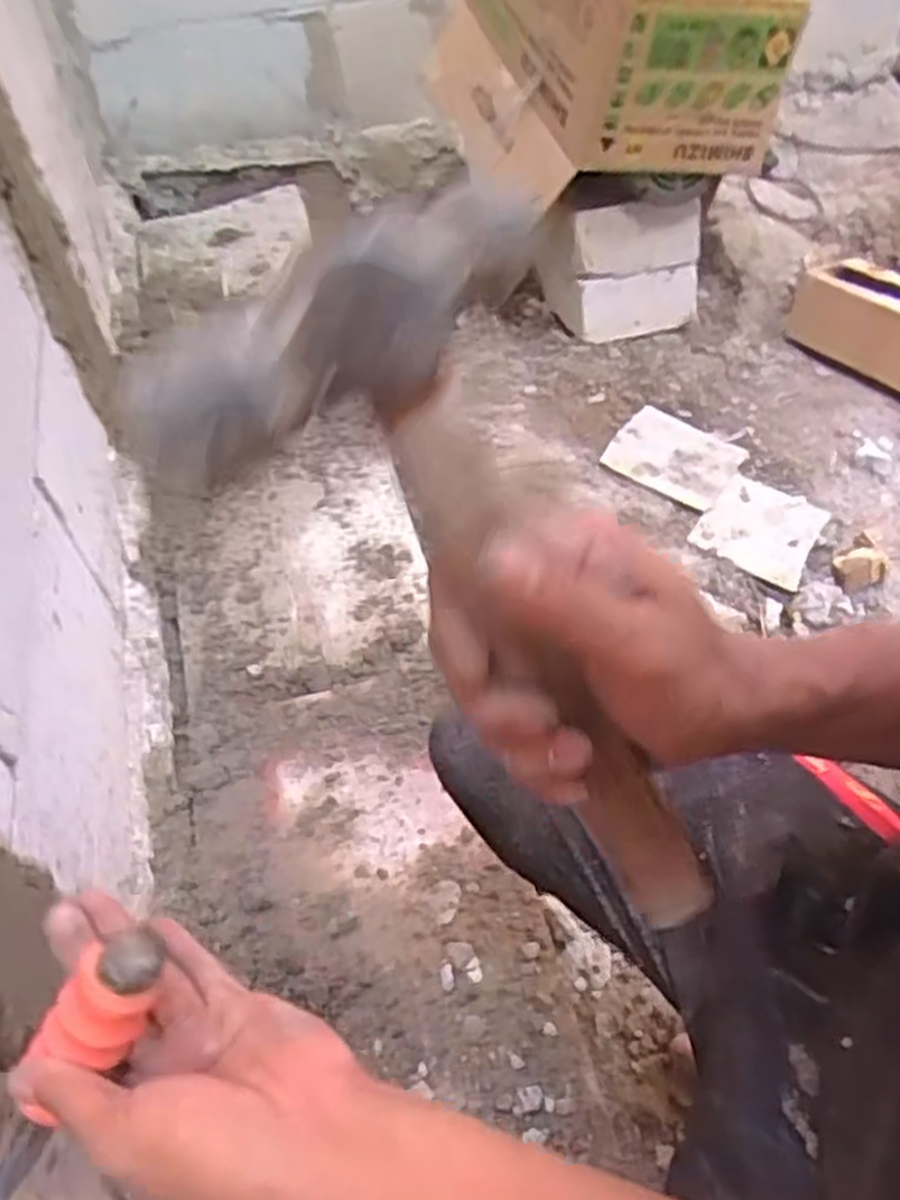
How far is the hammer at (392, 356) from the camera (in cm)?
29.6
